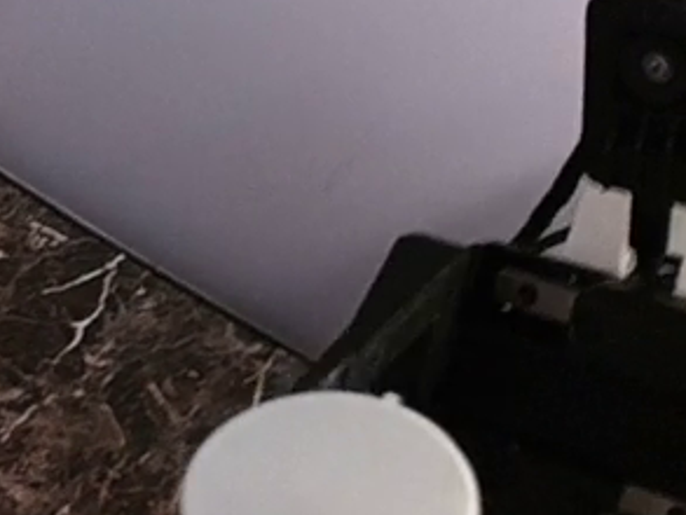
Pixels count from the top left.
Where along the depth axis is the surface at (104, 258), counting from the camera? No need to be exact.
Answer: roughly 736 millimeters
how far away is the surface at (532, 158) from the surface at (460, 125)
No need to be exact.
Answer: roughly 72 millimeters
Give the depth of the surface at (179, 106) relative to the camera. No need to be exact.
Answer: roughly 768 millimeters
